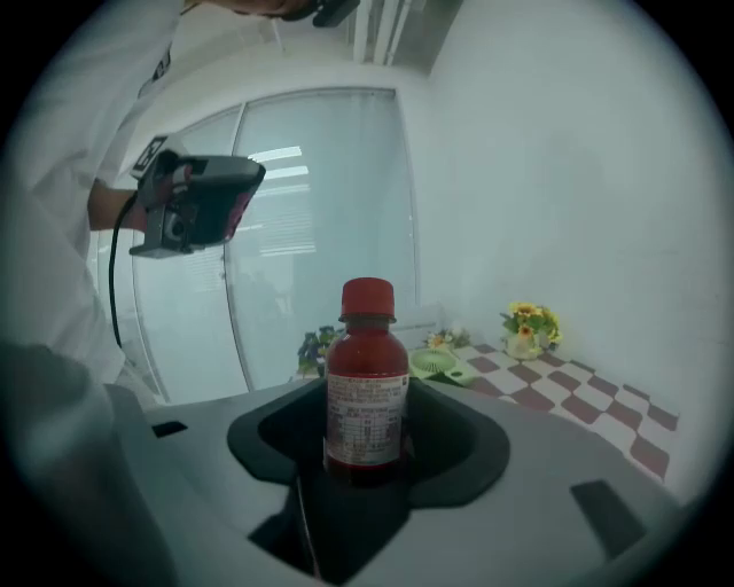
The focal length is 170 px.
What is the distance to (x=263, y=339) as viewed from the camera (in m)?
0.774

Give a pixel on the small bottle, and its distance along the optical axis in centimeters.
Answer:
(368, 385), 7.5 centimeters

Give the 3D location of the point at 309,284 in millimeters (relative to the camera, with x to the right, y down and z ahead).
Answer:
(-285, -47, 804)

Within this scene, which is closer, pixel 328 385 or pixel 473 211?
pixel 328 385

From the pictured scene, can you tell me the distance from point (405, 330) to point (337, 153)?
1.018 m

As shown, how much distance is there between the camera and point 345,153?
74.9 centimetres

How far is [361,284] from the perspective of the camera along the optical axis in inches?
3.64

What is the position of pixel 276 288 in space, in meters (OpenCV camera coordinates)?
(-0.440, -0.030, 0.776)

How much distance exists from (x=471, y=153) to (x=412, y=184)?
13.94 inches

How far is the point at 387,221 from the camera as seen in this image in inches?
32.82

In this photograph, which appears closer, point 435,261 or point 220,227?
point 220,227

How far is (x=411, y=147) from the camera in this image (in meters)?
0.781

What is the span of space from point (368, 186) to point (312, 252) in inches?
17.33

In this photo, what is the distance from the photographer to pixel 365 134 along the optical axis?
74.4 cm

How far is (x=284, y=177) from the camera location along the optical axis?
727 mm

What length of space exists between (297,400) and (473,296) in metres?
0.969

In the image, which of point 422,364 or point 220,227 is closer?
point 220,227

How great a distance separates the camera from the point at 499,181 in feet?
1.832
